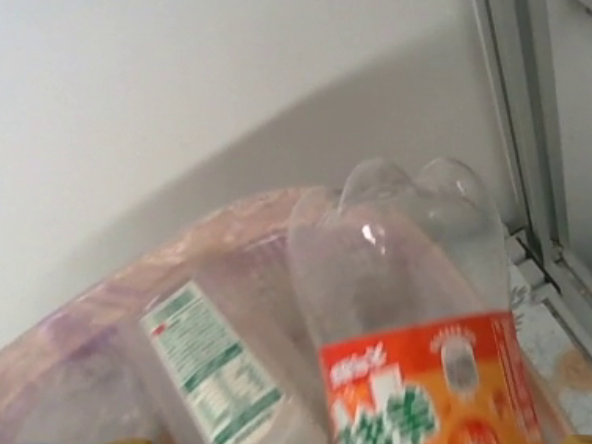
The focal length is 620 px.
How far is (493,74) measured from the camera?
41.2 cm

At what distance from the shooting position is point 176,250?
284 millimetres

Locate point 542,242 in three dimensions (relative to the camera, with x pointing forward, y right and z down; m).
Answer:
(0.522, 0.215, 0.018)

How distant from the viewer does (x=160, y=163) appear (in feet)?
1.383

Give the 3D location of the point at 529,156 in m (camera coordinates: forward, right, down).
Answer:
(0.445, 0.173, -0.049)

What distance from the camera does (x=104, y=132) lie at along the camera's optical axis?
38.8 cm

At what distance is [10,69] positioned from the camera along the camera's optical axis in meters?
0.341

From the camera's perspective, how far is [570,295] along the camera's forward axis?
50.7 cm

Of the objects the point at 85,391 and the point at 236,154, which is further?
the point at 236,154

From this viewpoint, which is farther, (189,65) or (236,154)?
(236,154)

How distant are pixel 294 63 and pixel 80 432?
0.248m

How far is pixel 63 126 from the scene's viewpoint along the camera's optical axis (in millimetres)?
376

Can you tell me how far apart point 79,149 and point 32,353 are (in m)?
0.145

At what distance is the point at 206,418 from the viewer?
0.238 metres

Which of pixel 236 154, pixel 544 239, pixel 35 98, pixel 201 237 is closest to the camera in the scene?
pixel 201 237

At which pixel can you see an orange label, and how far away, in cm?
(432, 419), 14.8 cm

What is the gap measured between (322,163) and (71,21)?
207mm

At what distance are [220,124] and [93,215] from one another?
0.107 m
